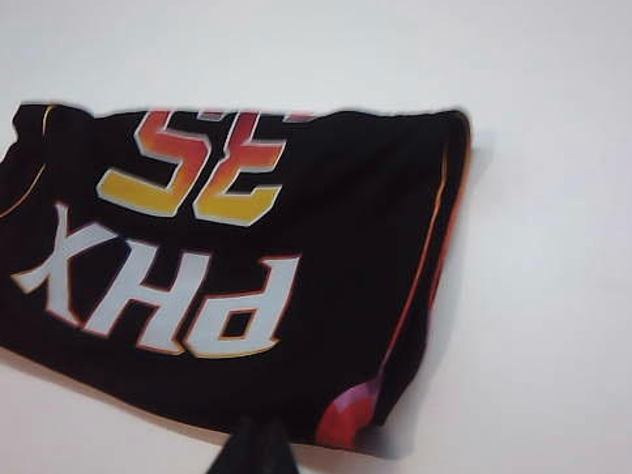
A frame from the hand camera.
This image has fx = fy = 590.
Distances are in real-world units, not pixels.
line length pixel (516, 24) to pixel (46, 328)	391 millimetres.
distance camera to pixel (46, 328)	405 millimetres.
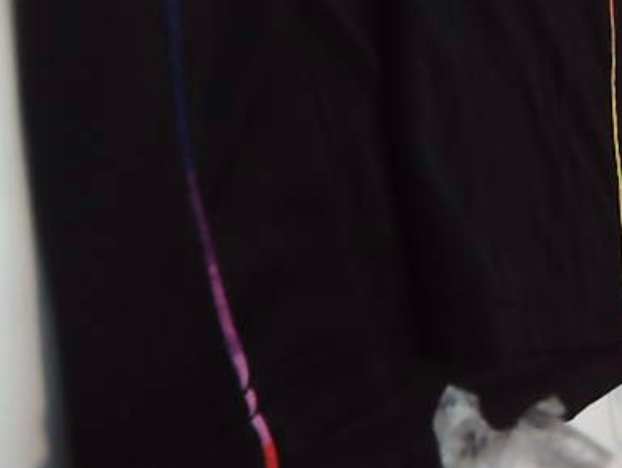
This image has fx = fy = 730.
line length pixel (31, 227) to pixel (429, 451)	144 millimetres.
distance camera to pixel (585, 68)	329 millimetres.
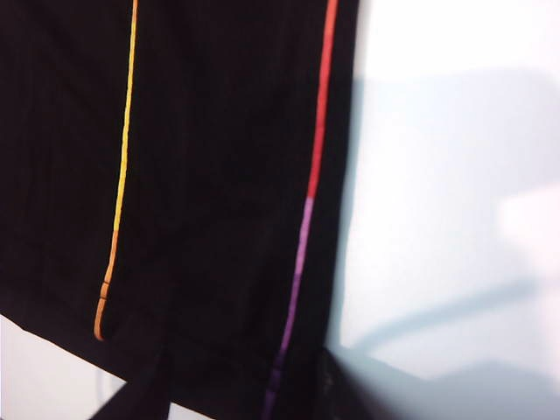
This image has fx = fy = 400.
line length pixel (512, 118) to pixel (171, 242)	107 millimetres.
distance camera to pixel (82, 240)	168 millimetres.
